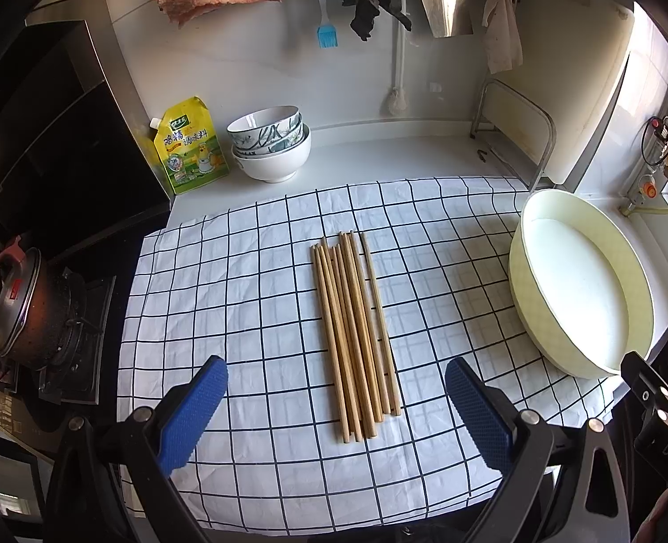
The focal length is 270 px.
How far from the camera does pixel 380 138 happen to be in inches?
20.34

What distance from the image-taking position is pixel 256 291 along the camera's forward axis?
33.7 cm

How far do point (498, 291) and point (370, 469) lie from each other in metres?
0.27

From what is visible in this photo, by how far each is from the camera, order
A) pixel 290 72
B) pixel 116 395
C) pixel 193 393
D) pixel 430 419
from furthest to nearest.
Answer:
pixel 290 72 → pixel 116 395 → pixel 430 419 → pixel 193 393

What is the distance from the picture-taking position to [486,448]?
2.53 inches

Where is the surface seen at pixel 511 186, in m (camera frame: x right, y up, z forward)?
(0.304, 0.149, 0.378)

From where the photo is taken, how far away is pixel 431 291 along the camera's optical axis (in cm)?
32.0

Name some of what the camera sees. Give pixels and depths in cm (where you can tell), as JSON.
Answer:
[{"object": "pot", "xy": [23, 309]}, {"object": "yellow seasoning pouch", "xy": [189, 147], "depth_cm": 42.9}, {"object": "white checked cloth", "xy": [231, 295], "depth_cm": 33.7}, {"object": "metal rack", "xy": [515, 127], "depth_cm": 37.8}, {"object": "basin", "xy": [533, 304], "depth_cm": 23.7}]

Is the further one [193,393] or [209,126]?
[209,126]

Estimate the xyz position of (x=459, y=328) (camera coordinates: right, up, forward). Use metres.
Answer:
(0.147, -0.066, 0.290)

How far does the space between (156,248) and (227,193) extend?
0.533 feet

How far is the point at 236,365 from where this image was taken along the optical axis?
0.28 metres

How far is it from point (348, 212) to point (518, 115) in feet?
1.25

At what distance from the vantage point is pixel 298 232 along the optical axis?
38.3cm

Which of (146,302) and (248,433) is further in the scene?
(146,302)

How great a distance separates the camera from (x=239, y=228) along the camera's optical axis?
1.285 ft

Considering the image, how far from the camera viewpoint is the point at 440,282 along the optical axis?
32.6cm

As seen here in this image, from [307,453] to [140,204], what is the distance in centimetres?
52.8
